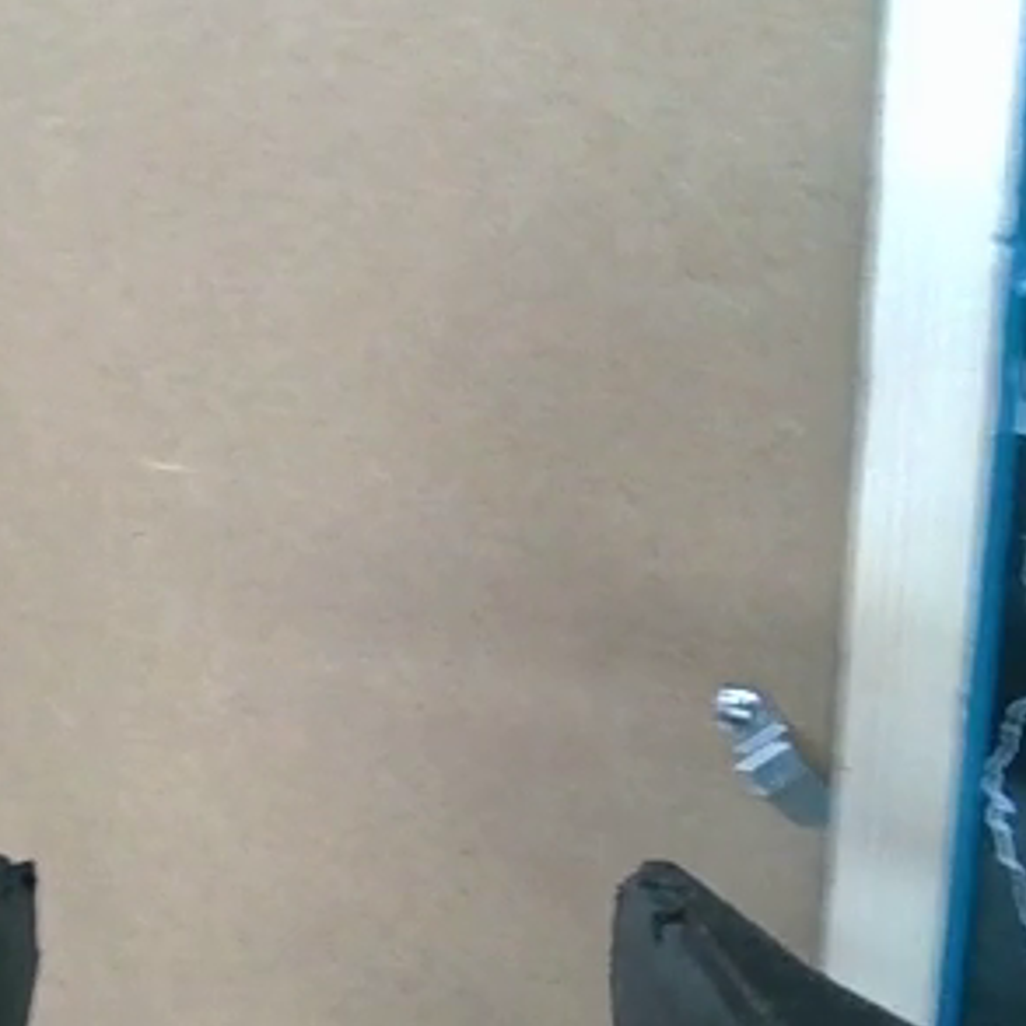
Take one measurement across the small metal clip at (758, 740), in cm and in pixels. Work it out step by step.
Real size ≈ 2.3 cm
Opposite edges: (723, 688), (816, 827)
Size in pixels = √((816 - 723)² + (827 - 688)²) = 167 px
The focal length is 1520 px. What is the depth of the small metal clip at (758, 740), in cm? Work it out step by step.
Distance from the camera = focal length × real size / size in pixels = 1520 × 2.3 / 167 = 20.9 cm
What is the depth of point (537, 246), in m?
0.20
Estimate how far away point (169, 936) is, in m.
0.27
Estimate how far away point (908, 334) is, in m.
0.18
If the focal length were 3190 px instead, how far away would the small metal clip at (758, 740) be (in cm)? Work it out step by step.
Distance from the camera = focal length × real size / size in pixels = 3190 × 2.3 / 167 = 43.9 cm
